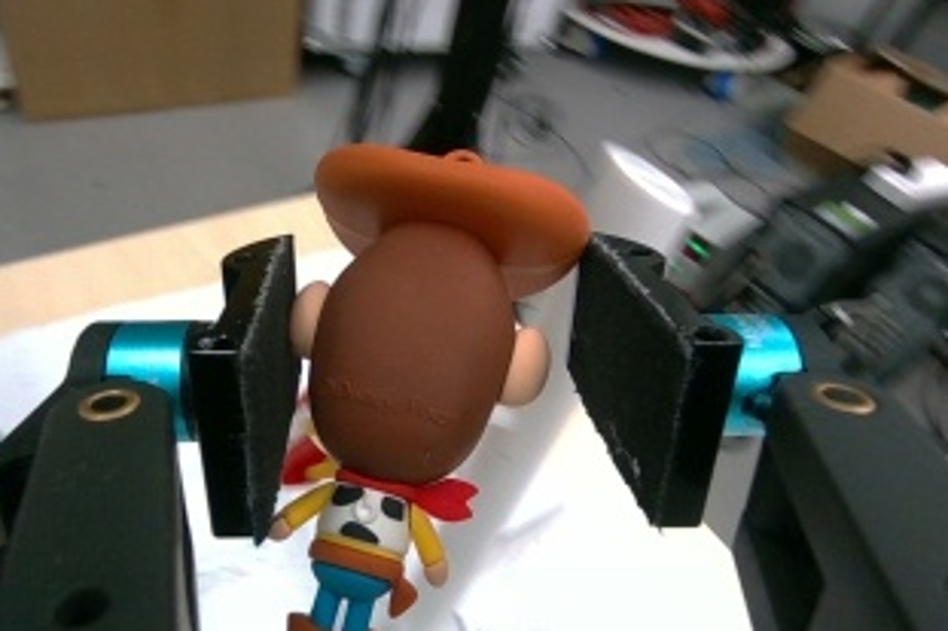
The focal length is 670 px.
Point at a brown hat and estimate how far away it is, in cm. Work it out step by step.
Position in the image: (385, 187)
Edges: (319, 178), (584, 249)
Apparent span = √((584 − 319)² + (249 − 178)²) = 274 px
Real span ≈ 4.4 cm
Depth = focal length × real span ÷ apparent span = 670 × 4.4 ÷ 274 = 10.8 cm
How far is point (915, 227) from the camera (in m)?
1.269
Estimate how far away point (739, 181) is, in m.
1.961
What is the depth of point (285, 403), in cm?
9.9
